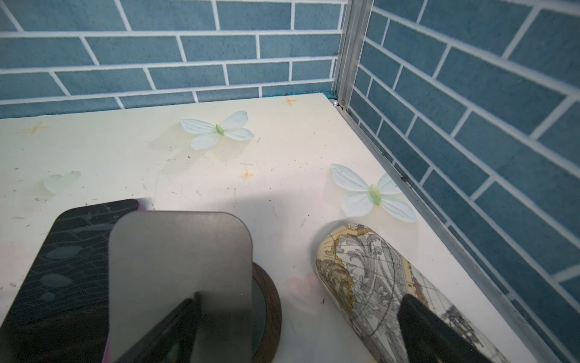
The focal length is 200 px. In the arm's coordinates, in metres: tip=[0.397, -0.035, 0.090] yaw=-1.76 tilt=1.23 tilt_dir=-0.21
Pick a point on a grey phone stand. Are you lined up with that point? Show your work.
Grey phone stand: at (180, 257)
Spot straight below the gripper: (287, 341)
Error right in the picture ≈ -0.054 m
Error up in the picture ≈ 0.017 m
Picture right, in the arm's axes = (cos(yaw), sin(yaw)) = (cos(-1.76), sin(-1.76)) = (-0.188, -0.982)
Picture up, in the arm's axes = (-sin(yaw), cos(yaw)) = (0.982, -0.188)
Move = error right × picture right + error up × picture up = -0.054 × (-0.188, -0.982) + 0.017 × (0.982, -0.188) = (0.027, 0.050) m
Target = tip + move = (0.397, -0.035) + (0.027, 0.050) = (0.424, 0.015) m
Distance to move = √(0.027² + 0.050²) = 0.057 m
Lined up (within 0.02 m)? 0.057 ≥ 0.02, so no
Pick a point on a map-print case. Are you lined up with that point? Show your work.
Map-print case: at (376, 276)
Spot straight below the gripper: (287, 341)
Error right in the picture ≈ 0.064 m
Error up in the picture ≈ 0.032 m
Picture right, in the arm's axes = (cos(yaw), sin(yaw)) = (cos(-1.76), sin(-1.76)) = (-0.188, -0.982)
Picture up, in the arm's axes = (-sin(yaw), cos(yaw)) = (0.982, -0.188)
Move = error right × picture right + error up × picture up = 0.064 × (-0.188, -0.982) + 0.032 × (0.982, -0.188) = (0.019, -0.069) m
Target = tip + move = (0.397, -0.035) + (0.019, -0.069) = (0.416, -0.104) m
Distance to move = √(0.019² + (-0.069)²) = 0.072 m
Lined up (within 0.02 m)? 0.072 ≥ 0.02, so no
